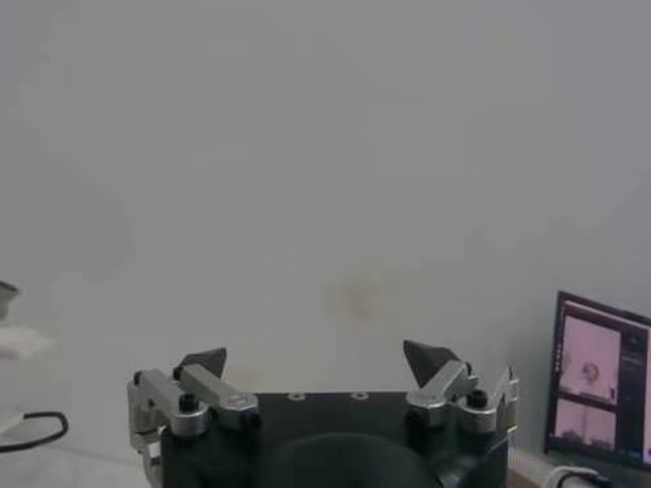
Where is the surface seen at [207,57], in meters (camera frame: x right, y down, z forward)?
(-0.188, -0.295, 0.685)

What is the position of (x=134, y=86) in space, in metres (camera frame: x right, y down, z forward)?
(-0.296, -0.243, 0.659)

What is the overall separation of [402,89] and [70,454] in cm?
75.6

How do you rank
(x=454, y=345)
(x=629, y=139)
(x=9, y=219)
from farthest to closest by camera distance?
(x=629, y=139)
(x=454, y=345)
(x=9, y=219)

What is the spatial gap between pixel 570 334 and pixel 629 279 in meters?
0.218

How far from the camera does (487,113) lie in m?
0.792

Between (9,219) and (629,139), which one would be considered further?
(629,139)

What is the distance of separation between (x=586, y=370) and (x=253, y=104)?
2.244ft

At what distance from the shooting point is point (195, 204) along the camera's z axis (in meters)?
0.668

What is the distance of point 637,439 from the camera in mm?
720

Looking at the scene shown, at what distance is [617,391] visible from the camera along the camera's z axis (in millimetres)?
729

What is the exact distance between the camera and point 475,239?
0.770 meters

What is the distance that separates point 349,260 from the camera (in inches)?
28.09

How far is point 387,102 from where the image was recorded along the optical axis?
0.749 metres

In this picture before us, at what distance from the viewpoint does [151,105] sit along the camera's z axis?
0.662 meters

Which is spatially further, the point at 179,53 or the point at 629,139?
the point at 629,139

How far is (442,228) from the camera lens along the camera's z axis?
756 millimetres

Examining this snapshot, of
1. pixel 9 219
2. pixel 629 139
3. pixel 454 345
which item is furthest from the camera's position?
pixel 629 139

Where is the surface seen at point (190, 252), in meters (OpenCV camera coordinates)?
(-0.210, 0.014, 0.665)

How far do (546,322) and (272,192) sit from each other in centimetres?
53.6

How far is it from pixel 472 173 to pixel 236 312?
1.531 feet

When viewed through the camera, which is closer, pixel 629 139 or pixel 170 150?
pixel 170 150

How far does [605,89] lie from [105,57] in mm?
889
